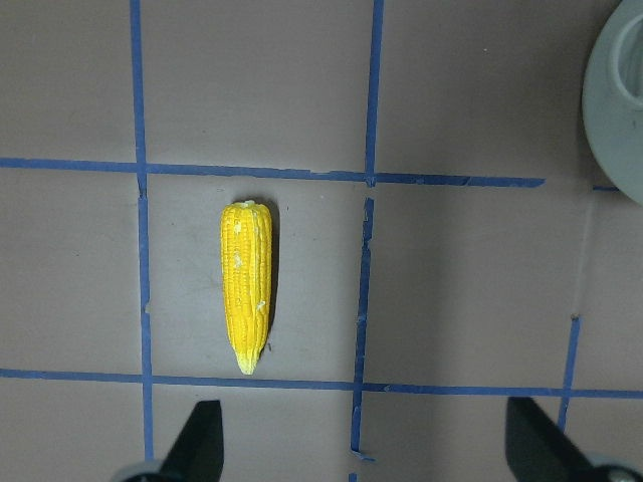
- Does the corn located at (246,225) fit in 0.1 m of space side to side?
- Yes
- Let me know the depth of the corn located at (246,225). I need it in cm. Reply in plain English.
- The corn located at (246,225) lies at roughly 44.7 cm from the camera.
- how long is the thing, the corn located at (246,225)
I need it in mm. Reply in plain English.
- The estimate for the length of the corn located at (246,225) is 183 mm.
